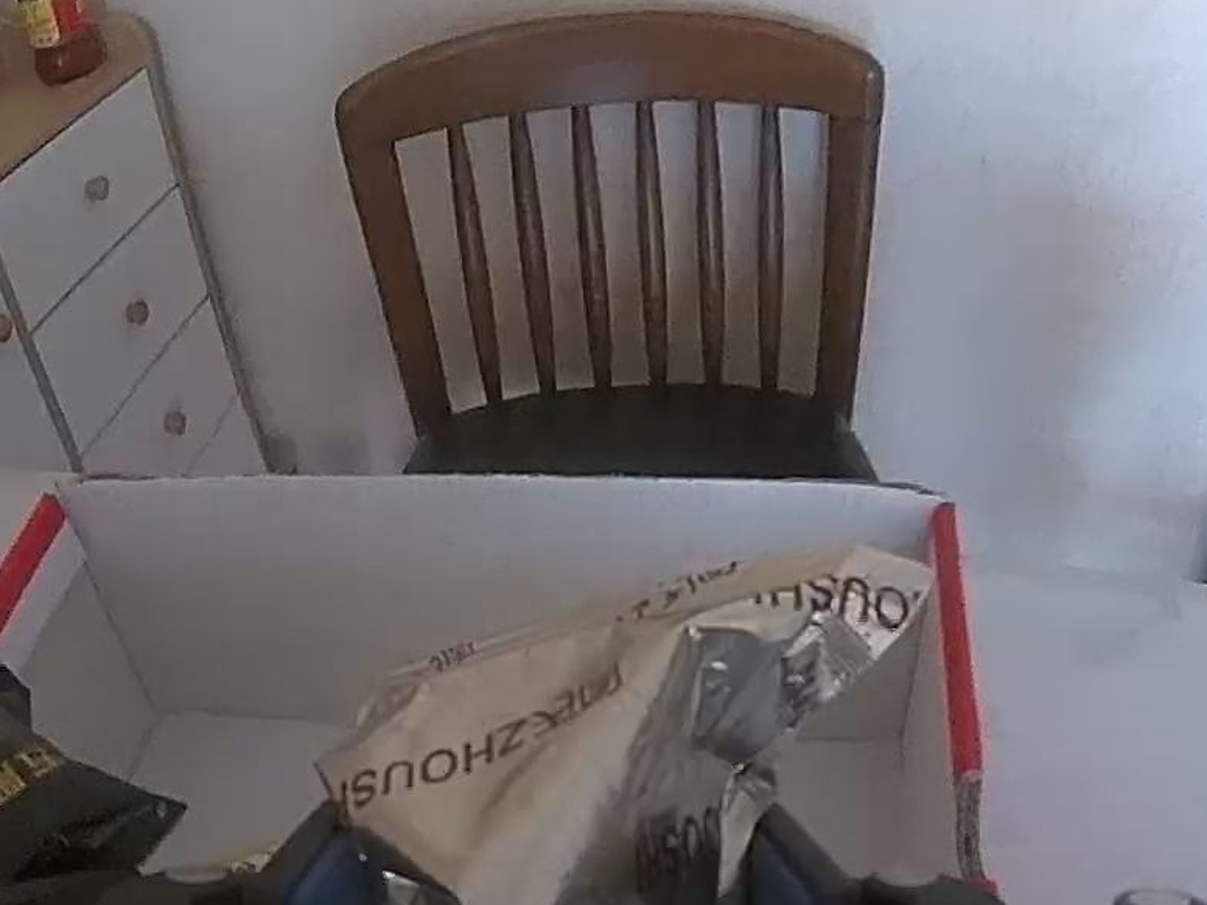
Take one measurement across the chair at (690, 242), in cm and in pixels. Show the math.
Physical size: about 42.9 cm
Opposite edges: (364, 239), (870, 245)
Size in the image = sqrt((870 - 364)^2 + (245 - 239)^2) = 506 px
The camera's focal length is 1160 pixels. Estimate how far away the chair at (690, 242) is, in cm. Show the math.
Depth = focal length * physical size / size in the image = 1160 * 42.9 / 506 = 98.3 cm
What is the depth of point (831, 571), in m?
0.131
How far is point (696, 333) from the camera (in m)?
1.057
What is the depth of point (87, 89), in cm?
92.8
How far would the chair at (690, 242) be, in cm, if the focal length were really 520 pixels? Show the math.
Depth = focal length * physical size / size in the image = 520 * 42.9 / 506 = 44.1 cm
